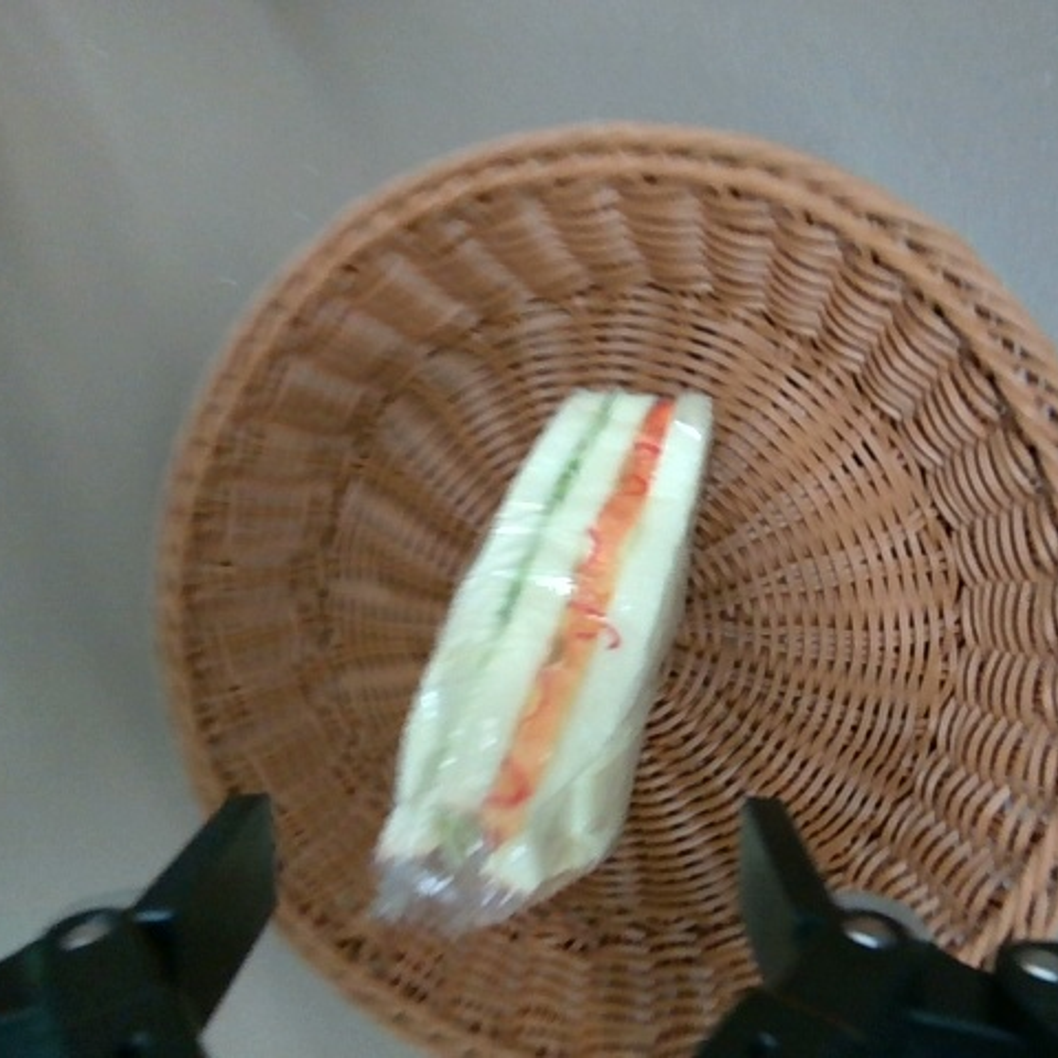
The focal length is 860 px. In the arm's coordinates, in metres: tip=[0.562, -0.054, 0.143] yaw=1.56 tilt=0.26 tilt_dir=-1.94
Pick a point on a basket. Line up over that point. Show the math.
Basket: at (911, 655)
Spot straight below the gripper: (562, 752)
Offset right in the picture ≈ 0.089 m
Offset up in the picture ≈ 0.007 m
Picture right, in the arm's axes = (cos(yaw), sin(yaw)) = (cos(1.56), sin(1.56)) = (0.011, 1.000)
Picture up, in the arm's axes = (-sin(yaw), cos(yaw)) = (-1.000, 0.011)
Move = offset right * picture right + offset up * picture up = 0.089 * (0.011, 1.000) + 0.007 * (-1.000, 0.011) = (-0.006, 0.089) m
Goal = tip + move = (0.562, -0.054) + (-0.006, 0.089) = (0.556, 0.035) m
Length of the move = sqrt((-0.006)^2 + 0.089^2) = 0.089 m
Lined up before the move (within 0.02 m)? 0.089 >= 0.02, so no
